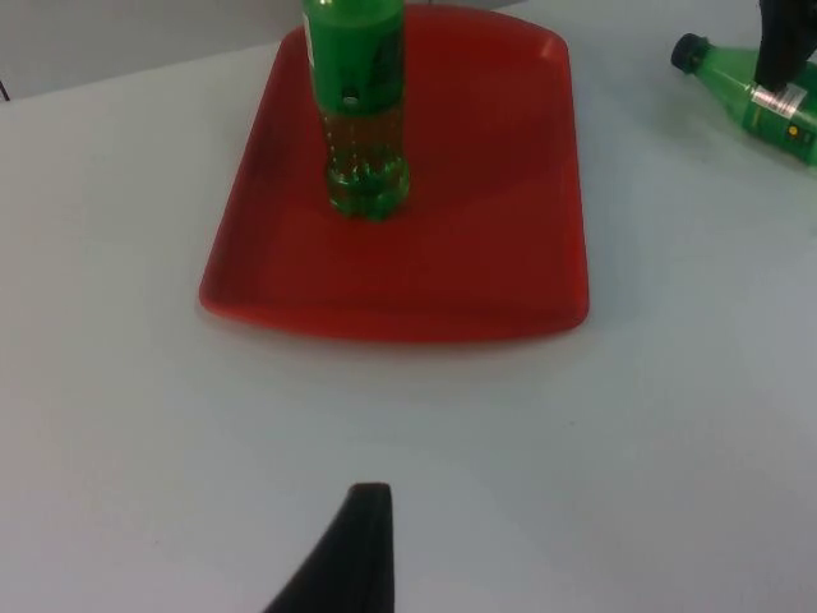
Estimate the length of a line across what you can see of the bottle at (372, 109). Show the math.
Actual span: about 5.4 cm
Edge pixels: (319, 111), (402, 108)
Span in the image = sqrt((402 - 319)^2 + (111 - 108)^2) = 83 px
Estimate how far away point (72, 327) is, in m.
0.513
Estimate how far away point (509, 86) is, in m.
0.677
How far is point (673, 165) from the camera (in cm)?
61.2
